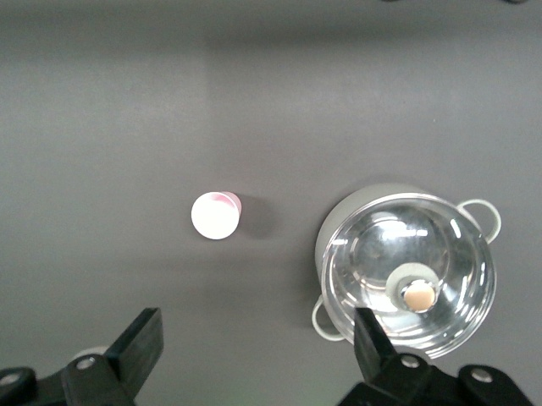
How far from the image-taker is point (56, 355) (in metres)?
0.681

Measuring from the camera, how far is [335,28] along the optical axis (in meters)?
0.547

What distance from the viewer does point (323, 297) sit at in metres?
0.485

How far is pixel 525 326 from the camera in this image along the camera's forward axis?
59.4 cm

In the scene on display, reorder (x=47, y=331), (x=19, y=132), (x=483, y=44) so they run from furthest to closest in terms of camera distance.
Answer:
1. (x=47, y=331)
2. (x=19, y=132)
3. (x=483, y=44)

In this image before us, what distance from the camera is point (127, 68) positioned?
0.584 meters

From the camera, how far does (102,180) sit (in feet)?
2.028

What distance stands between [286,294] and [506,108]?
500 mm

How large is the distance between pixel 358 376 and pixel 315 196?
1.199 feet

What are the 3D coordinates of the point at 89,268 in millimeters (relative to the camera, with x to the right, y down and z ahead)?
(-366, 128, 646)

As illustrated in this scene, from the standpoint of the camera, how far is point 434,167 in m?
0.567

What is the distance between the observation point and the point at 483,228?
0.567 metres

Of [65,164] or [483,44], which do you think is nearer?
[483,44]

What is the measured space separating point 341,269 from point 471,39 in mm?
434

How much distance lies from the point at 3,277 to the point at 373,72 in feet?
2.686

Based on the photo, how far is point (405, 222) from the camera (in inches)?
21.36

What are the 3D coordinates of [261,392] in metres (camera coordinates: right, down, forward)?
(-0.024, 0.381, 0.657)

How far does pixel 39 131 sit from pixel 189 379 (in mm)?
567

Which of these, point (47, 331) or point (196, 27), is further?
point (47, 331)

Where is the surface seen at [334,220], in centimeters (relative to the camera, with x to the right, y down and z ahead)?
(9.5, 2.5, 51.6)

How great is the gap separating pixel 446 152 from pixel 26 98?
769 mm

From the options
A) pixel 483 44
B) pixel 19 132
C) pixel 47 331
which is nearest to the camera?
pixel 483 44

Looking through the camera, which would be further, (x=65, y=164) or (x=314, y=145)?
(x=65, y=164)
